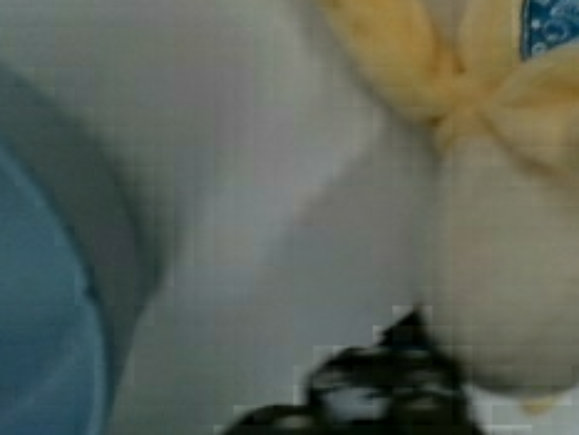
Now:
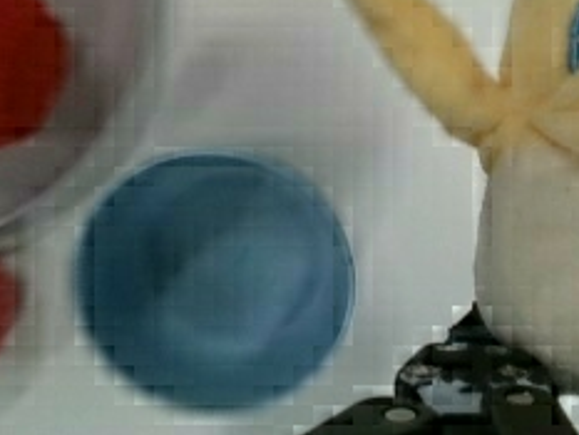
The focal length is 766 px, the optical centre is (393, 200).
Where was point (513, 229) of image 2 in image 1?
moved
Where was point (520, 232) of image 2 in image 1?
moved
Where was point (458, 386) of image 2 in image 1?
on the gripper
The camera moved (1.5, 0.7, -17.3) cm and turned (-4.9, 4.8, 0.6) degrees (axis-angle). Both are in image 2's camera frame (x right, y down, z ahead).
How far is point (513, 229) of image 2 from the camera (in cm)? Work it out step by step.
Same point in image 1: it moved, so can't triangulate
Depth ≈ 14.8 cm
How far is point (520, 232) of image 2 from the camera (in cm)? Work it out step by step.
Same point in image 1: it moved, so can't triangulate
Depth ≈ 14.7 cm
